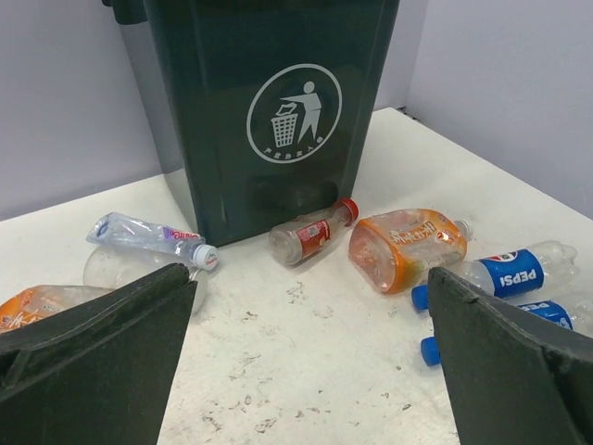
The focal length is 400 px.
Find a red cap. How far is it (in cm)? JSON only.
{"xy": [346, 201], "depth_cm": 61.7}
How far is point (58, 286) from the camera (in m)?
0.432
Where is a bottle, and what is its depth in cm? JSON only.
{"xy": [299, 236], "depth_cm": 52.5}
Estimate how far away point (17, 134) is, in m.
0.542
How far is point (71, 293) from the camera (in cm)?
42.5
